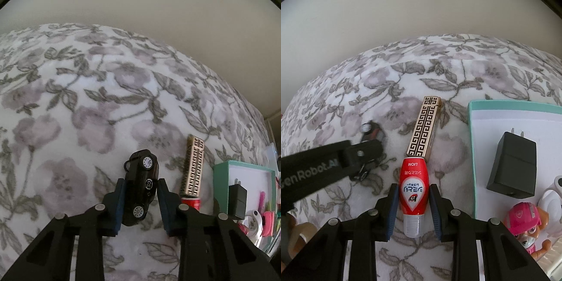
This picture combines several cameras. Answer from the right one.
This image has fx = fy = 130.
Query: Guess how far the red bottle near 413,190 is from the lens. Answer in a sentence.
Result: Relative to the camera, the red bottle near 413,190 sits at a depth of 10.4 centimeters.
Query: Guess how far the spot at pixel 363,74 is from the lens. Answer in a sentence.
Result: Relative to the camera, the spot at pixel 363,74 sits at a depth of 25.6 centimeters.
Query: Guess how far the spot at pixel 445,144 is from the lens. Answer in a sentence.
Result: Relative to the camera, the spot at pixel 445,144 sits at a depth of 14.2 centimeters.
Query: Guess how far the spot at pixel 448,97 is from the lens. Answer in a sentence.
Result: Relative to the camera, the spot at pixel 448,97 sits at a depth of 17.0 centimeters.
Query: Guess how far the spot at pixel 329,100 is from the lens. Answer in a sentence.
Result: Relative to the camera, the spot at pixel 329,100 sits at a depth of 25.7 centimeters.
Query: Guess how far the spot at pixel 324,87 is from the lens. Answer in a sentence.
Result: Relative to the camera, the spot at pixel 324,87 sits at a depth of 31.4 centimeters.
